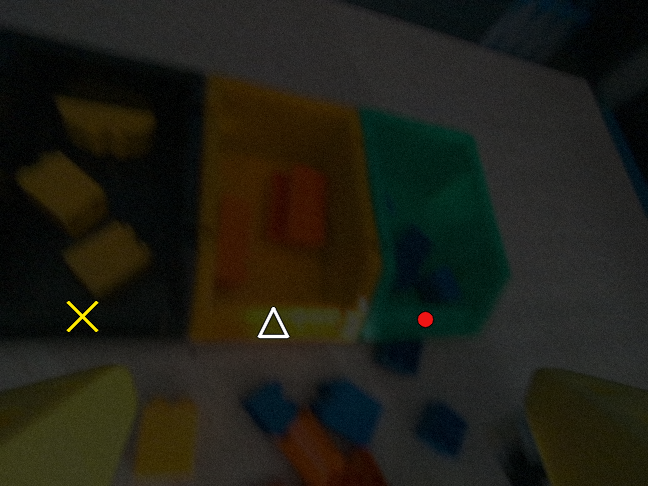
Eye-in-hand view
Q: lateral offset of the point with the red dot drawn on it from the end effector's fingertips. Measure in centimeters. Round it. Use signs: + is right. 8
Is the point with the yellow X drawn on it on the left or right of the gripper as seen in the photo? left
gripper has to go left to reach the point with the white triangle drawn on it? Yes.
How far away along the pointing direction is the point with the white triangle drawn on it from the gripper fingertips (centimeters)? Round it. 15
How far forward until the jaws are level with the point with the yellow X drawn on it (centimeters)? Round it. 11
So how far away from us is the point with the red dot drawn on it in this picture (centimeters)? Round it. 31
